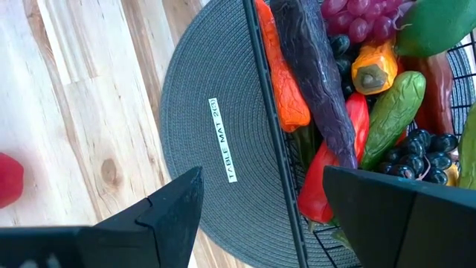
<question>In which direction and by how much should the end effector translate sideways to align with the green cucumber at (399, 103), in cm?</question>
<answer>12.8 right</answer>
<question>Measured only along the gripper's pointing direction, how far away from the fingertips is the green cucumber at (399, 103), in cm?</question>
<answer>11.2</answer>
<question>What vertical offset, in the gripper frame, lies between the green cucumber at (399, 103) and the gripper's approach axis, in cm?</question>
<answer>0.8 up</answer>
